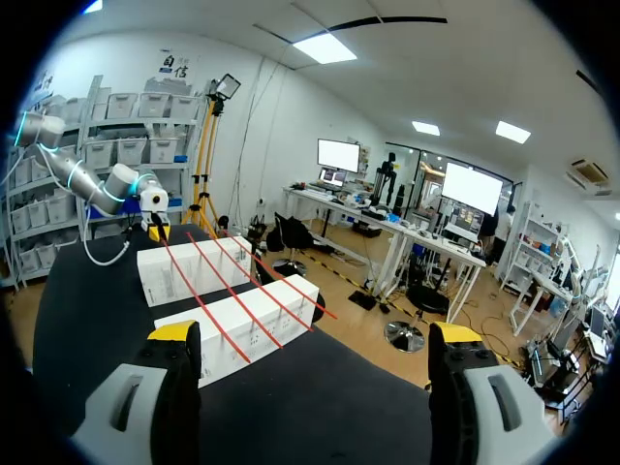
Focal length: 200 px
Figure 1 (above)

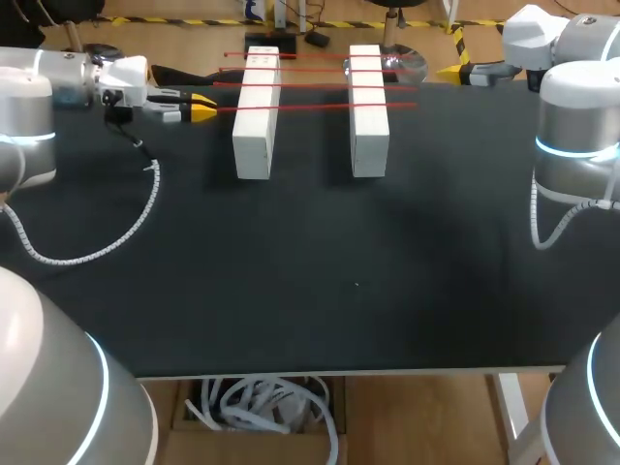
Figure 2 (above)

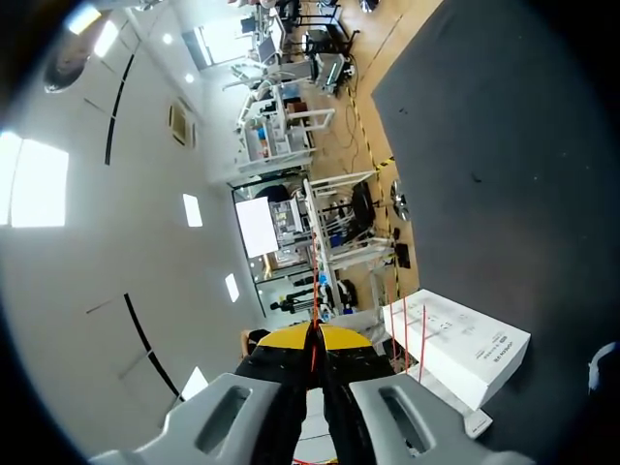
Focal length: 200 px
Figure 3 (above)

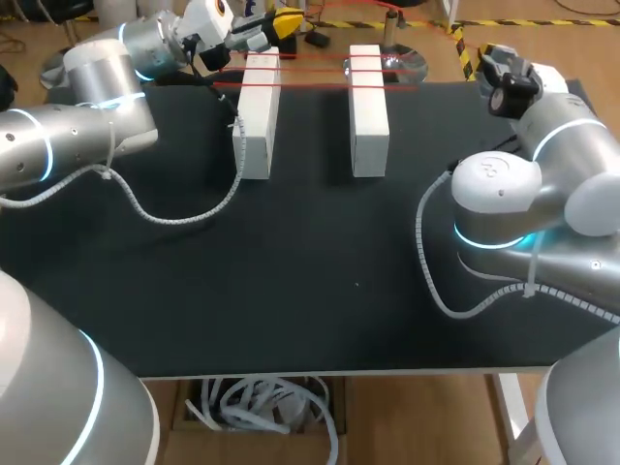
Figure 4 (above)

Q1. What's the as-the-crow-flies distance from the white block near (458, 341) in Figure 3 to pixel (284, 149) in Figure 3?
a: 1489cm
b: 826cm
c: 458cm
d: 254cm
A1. c

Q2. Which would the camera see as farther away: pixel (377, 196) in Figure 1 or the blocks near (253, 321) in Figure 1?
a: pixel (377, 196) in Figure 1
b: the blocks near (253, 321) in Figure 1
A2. a

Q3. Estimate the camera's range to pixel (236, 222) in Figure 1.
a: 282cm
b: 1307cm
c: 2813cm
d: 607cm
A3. a

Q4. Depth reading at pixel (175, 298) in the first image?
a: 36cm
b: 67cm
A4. a

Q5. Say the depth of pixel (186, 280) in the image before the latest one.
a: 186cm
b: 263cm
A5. b

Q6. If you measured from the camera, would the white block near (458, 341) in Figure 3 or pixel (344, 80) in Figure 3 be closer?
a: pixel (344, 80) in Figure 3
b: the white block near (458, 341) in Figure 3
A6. b

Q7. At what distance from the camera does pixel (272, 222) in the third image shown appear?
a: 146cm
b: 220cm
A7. b

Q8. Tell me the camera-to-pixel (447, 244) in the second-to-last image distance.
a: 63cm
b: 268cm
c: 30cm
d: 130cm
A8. c

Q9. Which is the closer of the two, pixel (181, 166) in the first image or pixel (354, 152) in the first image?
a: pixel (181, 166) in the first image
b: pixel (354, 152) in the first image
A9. a

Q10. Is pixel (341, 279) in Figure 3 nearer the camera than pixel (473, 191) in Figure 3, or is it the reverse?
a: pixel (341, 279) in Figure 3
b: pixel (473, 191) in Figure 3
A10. b

